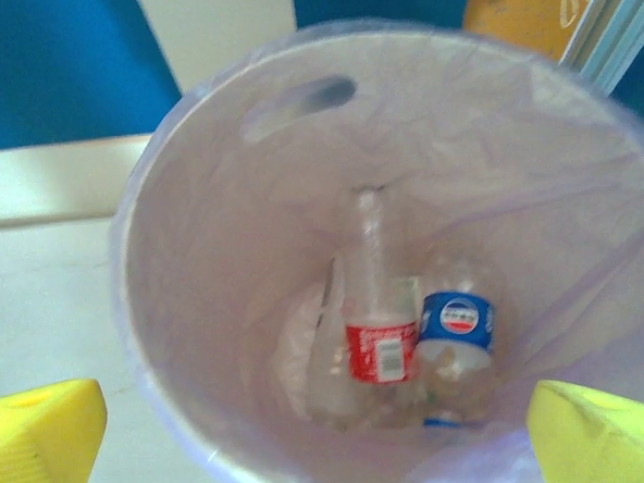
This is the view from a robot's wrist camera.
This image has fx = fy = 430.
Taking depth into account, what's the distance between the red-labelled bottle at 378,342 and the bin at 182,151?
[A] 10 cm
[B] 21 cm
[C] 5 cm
[B]

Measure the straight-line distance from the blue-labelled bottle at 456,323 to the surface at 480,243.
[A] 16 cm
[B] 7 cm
[B]

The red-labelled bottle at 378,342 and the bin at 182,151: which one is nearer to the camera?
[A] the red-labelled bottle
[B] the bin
[B]

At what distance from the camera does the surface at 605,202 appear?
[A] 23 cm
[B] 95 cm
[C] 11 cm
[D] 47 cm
[A]

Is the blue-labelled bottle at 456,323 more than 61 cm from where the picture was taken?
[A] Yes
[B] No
[B]

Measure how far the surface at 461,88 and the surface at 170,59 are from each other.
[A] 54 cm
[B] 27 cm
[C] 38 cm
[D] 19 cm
[B]

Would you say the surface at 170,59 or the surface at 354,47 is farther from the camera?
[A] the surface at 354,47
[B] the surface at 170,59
[B]

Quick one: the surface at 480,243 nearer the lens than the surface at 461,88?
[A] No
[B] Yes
[A]

